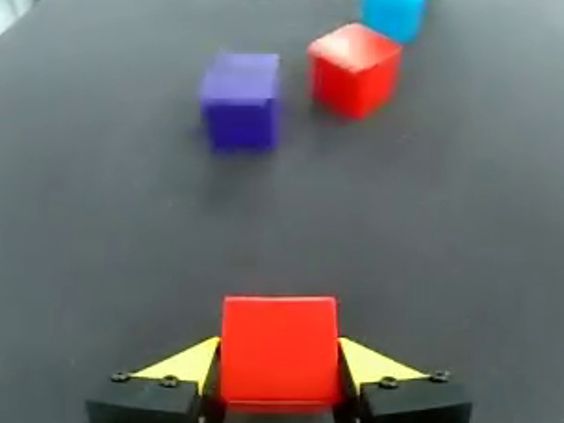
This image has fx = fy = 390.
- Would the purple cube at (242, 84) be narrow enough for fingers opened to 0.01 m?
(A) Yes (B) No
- (B) No
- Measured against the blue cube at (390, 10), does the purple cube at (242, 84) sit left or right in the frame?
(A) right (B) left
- (B) left
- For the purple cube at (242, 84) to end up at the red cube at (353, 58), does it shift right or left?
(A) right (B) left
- (A) right
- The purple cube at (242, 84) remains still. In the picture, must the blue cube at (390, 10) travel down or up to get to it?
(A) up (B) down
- (B) down
